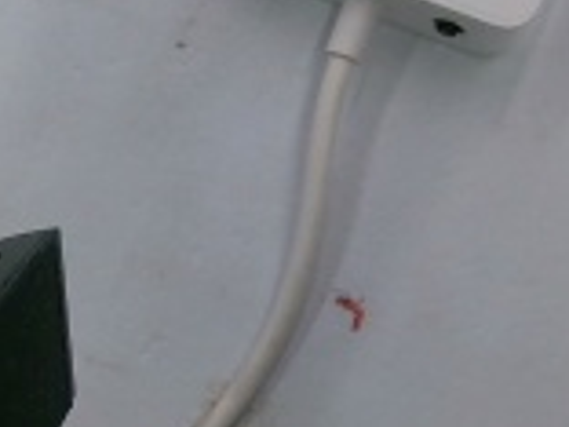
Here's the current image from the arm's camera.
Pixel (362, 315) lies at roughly 235 millimetres from the camera.
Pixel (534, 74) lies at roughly 233 millimetres from the camera.
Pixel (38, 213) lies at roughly 241 millimetres from the camera.
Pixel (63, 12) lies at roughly 241 millimetres from the camera.
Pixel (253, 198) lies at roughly 237 millimetres from the camera.
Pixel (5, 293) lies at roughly 89 millimetres from the camera.
